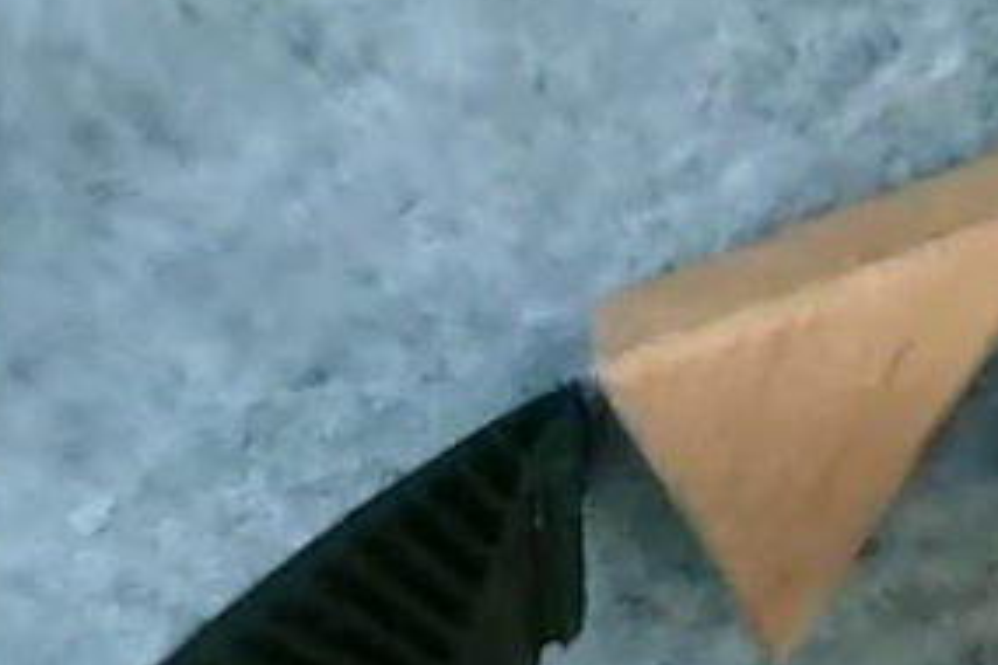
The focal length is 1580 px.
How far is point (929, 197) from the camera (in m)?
0.105
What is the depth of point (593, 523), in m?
0.124
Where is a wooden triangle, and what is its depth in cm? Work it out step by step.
Position in the image: (786, 372)
Endpoints: (718, 256), (949, 409)
Span in pixels = sqrt((949 - 718)^2 + (409 - 256)^2) = 277 px
Actual span ≈ 1.9 cm
Distance = focal length * actual span / span in pixels = 1580 * 1.9 / 277 = 10.8 cm
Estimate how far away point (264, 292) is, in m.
0.107
